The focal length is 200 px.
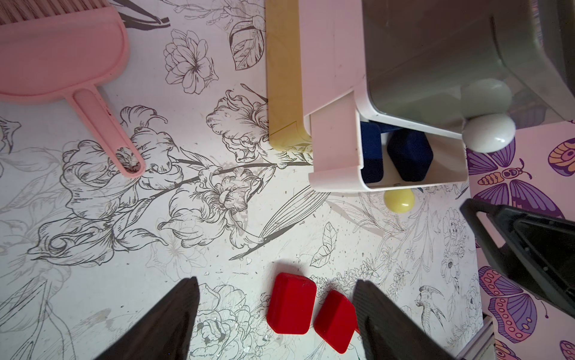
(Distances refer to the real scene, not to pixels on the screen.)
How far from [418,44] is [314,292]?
0.251 m

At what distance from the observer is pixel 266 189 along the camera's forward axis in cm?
25.6

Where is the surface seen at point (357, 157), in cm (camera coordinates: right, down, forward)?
(5.5, -1.2, 14.1)

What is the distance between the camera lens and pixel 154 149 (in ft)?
0.653

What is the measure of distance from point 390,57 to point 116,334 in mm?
292

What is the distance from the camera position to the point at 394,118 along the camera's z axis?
14.6 cm

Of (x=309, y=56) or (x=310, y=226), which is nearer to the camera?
(x=309, y=56)

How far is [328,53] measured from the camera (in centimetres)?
16.7

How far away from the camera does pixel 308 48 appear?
0.192m

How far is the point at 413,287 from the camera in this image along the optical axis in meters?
0.402

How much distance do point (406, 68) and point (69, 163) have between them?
10.09 inches

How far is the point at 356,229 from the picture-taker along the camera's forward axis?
33.1cm

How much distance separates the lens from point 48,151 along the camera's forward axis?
16.2 cm

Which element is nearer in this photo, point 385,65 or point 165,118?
point 385,65

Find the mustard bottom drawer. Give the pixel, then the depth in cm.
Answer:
[281,78], 23.1 cm

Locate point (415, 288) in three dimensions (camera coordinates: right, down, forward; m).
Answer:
(0.276, 0.210, 0.405)

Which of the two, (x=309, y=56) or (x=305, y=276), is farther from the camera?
(x=305, y=276)

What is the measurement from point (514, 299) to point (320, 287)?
0.644m
